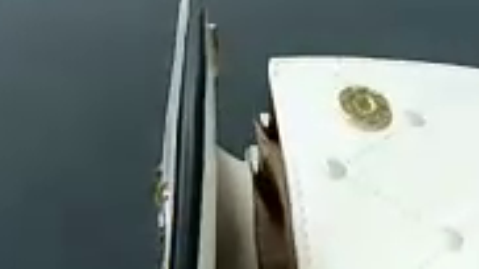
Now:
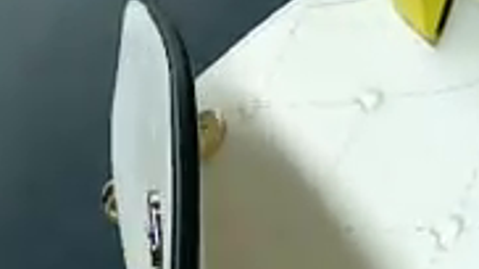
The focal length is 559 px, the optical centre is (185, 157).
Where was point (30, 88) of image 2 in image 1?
[121, 52]
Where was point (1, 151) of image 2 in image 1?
[74, 106]
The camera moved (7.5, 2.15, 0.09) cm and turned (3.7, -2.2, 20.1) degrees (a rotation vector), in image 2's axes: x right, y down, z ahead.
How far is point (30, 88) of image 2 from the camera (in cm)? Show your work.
Same point in image 1: (121, 52)
Lens distortion: too large to triangulate
Depth ≈ 46.0 cm
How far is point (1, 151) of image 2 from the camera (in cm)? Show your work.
Same point in image 1: (74, 106)
Lens distortion: too large to triangulate
Depth ≈ 43.7 cm
